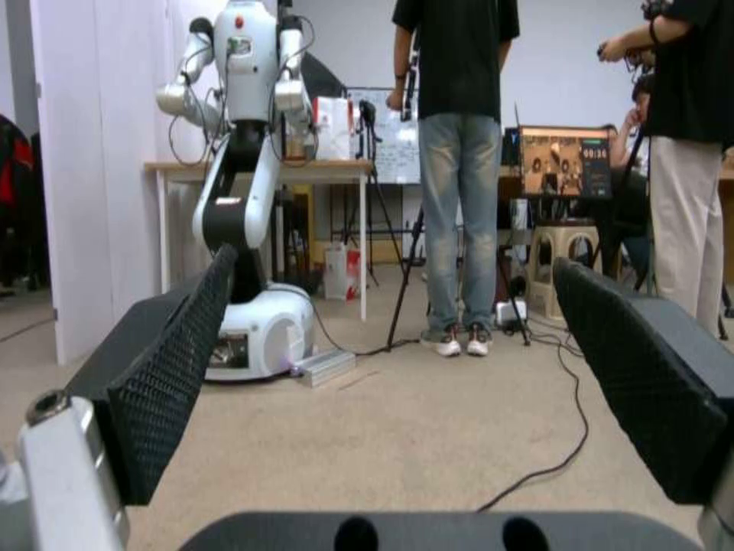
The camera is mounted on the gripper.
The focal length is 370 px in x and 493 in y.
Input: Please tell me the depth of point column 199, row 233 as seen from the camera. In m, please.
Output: ~1.332 meters.
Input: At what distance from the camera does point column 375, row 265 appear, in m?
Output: ~3.850 meters.
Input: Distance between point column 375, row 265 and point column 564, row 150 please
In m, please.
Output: ~2.111 meters.
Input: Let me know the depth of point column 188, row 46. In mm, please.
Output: ~1495 millimeters.
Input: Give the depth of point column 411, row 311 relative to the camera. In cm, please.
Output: ~227.7 centimeters.
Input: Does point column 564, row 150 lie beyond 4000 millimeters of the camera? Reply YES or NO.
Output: NO.
